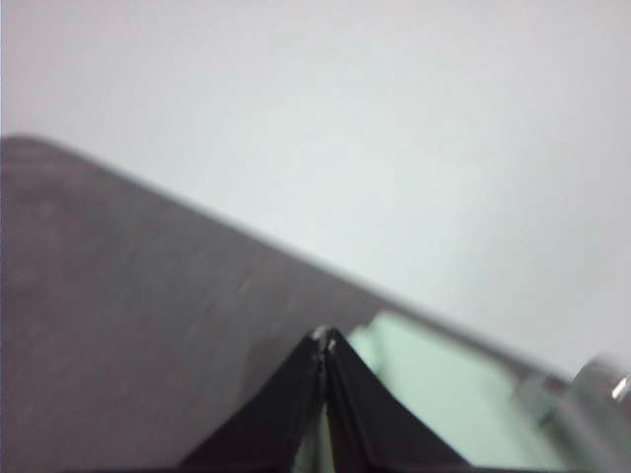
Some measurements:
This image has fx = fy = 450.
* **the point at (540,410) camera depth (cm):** 37
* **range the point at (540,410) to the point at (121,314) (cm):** 36
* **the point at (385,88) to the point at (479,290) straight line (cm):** 39
